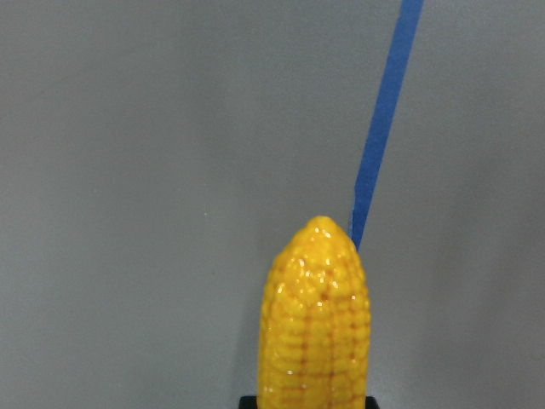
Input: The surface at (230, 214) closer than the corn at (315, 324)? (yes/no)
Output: no
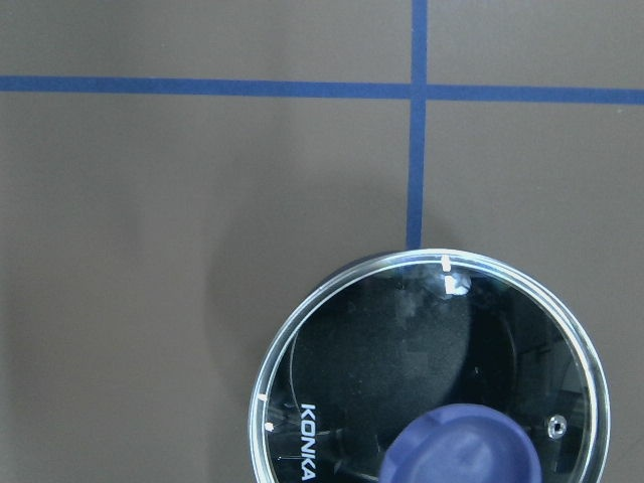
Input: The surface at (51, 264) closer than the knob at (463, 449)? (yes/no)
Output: no
